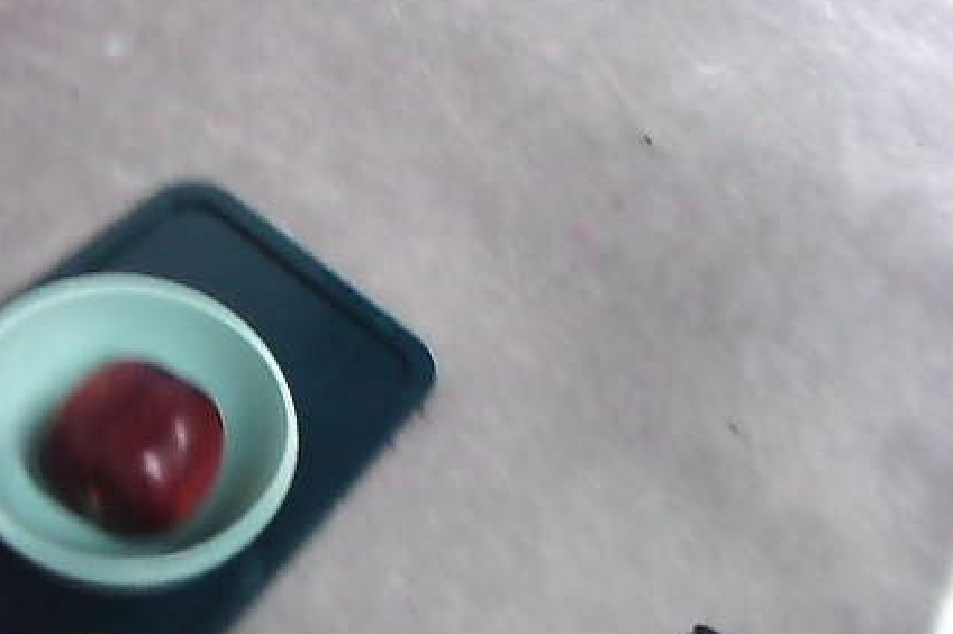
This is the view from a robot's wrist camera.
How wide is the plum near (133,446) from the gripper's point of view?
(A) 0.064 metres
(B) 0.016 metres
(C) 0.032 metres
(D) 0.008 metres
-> (A)
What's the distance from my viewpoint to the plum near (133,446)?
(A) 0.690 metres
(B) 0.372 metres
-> (B)
